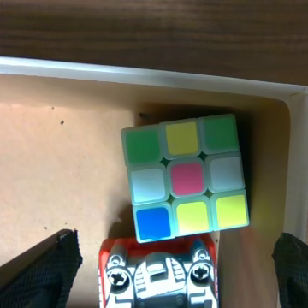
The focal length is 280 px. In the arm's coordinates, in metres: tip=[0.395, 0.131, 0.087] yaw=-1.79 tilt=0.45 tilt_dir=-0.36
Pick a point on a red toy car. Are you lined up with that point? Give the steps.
Red toy car: pixel (158, 274)
Where the gripper would land: (167, 227)
Error right in the picture ≈ -0.004 m
Error up in the picture ≈ -0.023 m
Picture right, in the arm's axes = (cos(yaw), sin(yaw)) = (cos(-1.79), sin(-1.79)) = (-0.217, -0.976)
Picture up, in the arm's axes = (-sin(yaw), cos(yaw)) = (0.976, -0.217)
Move = error right × picture right + error up × picture up = -0.004 × (-0.217, -0.976) + (-0.023) × (0.976, -0.217) = (-0.022, 0.009) m
New position = tip + move = (0.395, 0.131) + (-0.022, 0.009) = (0.373, 0.140) m
Distance to move = √((-0.022)² + 0.009²) = 0.024 m
Lined up (within 0.02 m)? 0.024 ≥ 0.02, so no
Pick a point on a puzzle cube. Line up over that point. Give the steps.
Puzzle cube: pixel (186, 184)
Where the gripper would land: (167, 227)
Error right in the picture ≈ 0.009 m
Error up in the picture ≈ 0.021 m
Picture right, in the arm's axes = (cos(yaw), sin(yaw)) = (cos(-1.79), sin(-1.79)) = (-0.217, -0.976)
Picture up, in the arm's axes = (-sin(yaw), cos(yaw)) = (0.976, -0.217)
Move = error right × picture right + error up × picture up = 0.009 × (-0.217, -0.976) + 0.021 × (0.976, -0.217) = (0.019, -0.013) m
New position = tip + move = (0.395, 0.131) + (0.019, -0.013) = (0.414, 0.118) m
Distance to move = √(0.019² + (-0.013)²) = 0.023 m
Lined up before moving (within 0.02 m)? 0.023 ≥ 0.02, so no
